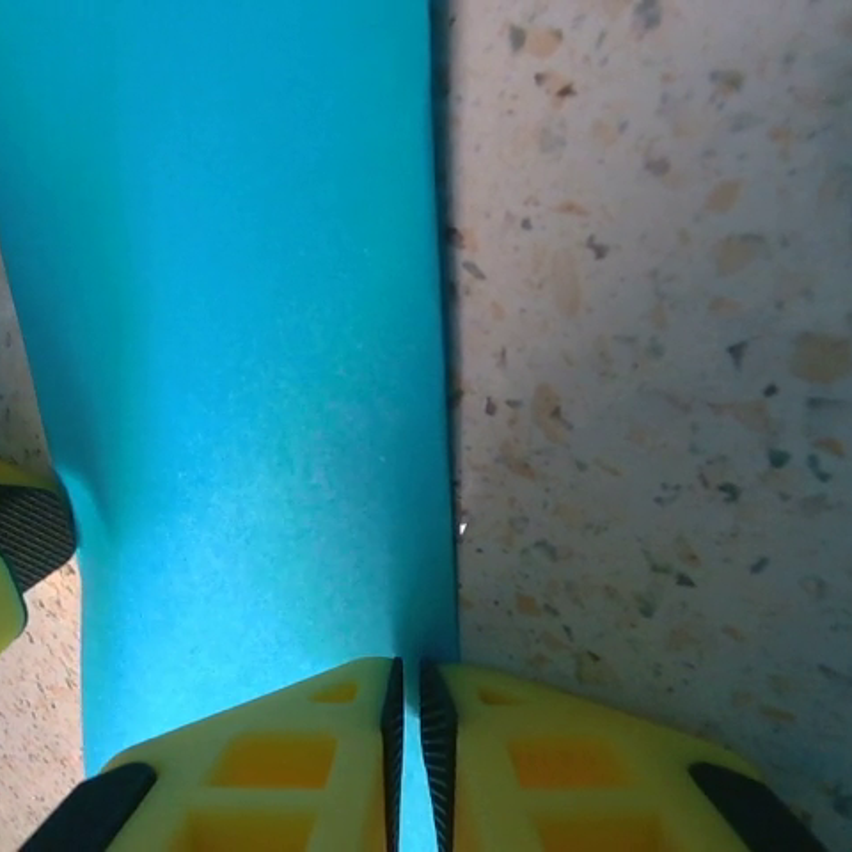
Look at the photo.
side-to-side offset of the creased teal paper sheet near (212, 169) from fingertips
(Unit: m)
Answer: Left: 0.026 m
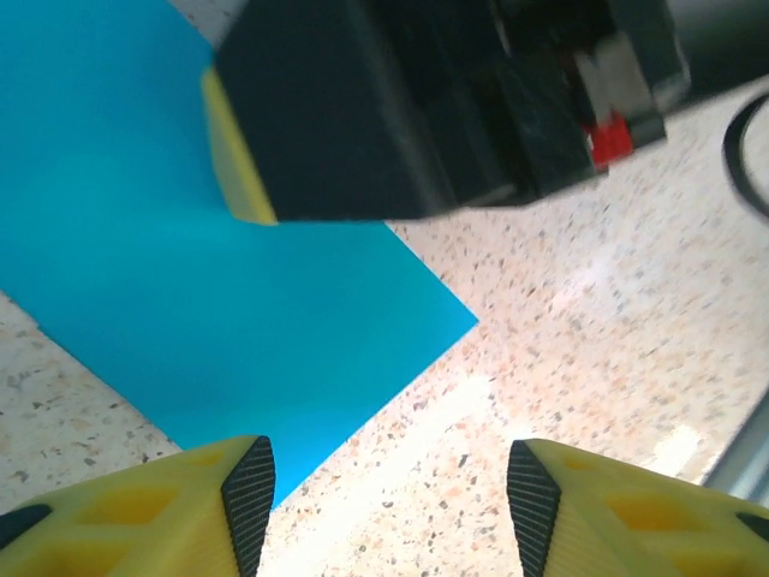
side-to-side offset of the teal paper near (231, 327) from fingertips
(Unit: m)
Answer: Left: 0.055 m
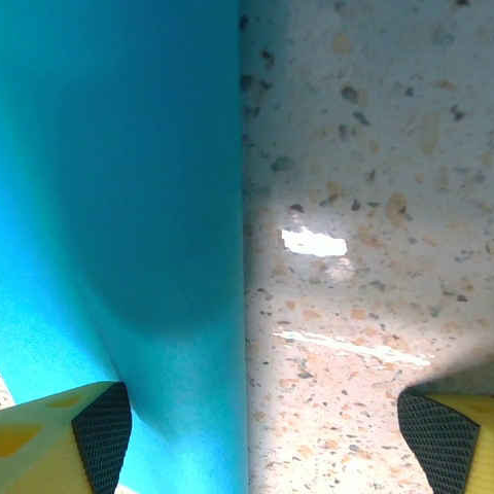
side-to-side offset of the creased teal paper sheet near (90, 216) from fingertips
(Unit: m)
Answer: Left: 0.035 m
